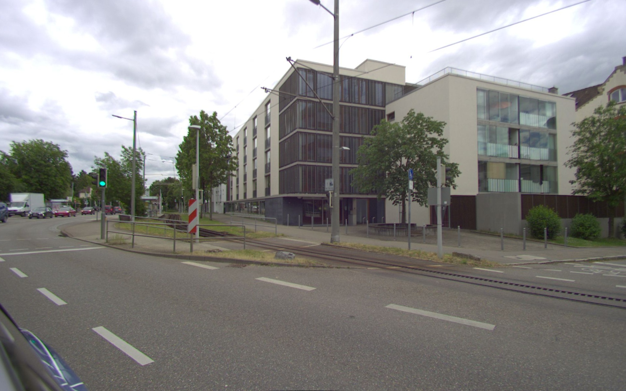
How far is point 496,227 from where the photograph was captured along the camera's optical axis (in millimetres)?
19887

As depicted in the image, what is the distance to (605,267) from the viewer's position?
32.5 feet

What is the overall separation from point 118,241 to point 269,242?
5.79 metres

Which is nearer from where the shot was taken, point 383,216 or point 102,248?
point 102,248

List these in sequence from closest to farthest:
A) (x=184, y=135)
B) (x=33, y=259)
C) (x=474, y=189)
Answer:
(x=33, y=259)
(x=474, y=189)
(x=184, y=135)

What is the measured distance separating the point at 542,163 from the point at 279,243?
82.8 feet

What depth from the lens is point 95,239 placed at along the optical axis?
1338 centimetres

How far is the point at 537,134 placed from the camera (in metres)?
28.4

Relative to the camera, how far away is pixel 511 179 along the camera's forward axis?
25875 mm

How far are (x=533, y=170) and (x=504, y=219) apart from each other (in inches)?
664

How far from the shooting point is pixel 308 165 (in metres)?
27.7

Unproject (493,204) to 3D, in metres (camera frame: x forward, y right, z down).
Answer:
(20.03, 11.43, 0.58)

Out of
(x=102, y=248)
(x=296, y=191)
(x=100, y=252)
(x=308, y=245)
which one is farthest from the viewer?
(x=296, y=191)

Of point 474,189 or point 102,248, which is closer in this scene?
point 102,248

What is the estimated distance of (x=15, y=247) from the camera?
1066 centimetres

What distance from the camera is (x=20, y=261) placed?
7.75m

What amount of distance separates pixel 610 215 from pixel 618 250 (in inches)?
387

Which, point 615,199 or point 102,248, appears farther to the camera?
point 615,199

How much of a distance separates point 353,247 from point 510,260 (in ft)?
16.8

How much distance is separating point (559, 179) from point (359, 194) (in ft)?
56.4

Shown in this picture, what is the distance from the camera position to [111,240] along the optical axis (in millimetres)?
12553

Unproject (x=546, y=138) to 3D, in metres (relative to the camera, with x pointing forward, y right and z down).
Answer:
(27.61, 20.20, -4.58)

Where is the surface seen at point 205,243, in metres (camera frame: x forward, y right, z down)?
(13.21, -4.16, 1.93)
